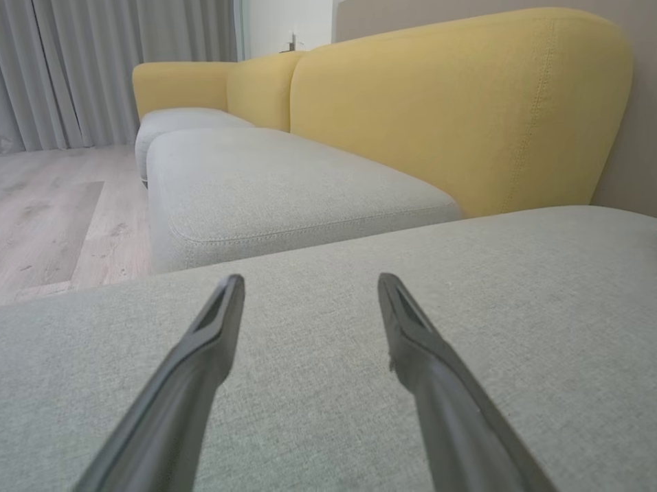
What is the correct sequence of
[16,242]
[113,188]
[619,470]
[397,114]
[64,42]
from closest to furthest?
[619,470] < [397,114] < [16,242] < [113,188] < [64,42]

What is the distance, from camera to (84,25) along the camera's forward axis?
2590mm

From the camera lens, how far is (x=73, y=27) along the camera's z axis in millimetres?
2556

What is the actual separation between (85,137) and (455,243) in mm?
3544

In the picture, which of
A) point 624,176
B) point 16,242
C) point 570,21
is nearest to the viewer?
point 570,21

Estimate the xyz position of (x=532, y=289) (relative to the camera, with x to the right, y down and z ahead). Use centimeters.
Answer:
(16.0, 3.5, 26.9)

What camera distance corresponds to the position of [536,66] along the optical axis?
0.580 metres

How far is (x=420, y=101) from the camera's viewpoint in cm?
79.7

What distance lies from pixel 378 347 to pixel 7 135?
373.2 cm

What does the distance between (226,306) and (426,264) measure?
25.2 cm

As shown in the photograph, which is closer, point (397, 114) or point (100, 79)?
point (397, 114)

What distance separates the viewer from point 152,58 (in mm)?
2913

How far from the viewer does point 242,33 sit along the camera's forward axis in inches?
115.60

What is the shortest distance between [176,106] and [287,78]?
1411 mm

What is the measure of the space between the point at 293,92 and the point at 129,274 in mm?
987

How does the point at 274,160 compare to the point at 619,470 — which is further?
the point at 274,160

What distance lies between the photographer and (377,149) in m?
0.962

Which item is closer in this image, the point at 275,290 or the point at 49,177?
the point at 275,290

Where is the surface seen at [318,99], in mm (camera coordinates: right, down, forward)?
(-38, -538, 1245)

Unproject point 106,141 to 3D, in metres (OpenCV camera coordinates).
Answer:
(-2.036, -0.968, 2.964)

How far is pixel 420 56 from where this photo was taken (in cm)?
79.2

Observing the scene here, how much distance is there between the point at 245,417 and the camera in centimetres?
15.6

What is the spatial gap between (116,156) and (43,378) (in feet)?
9.477
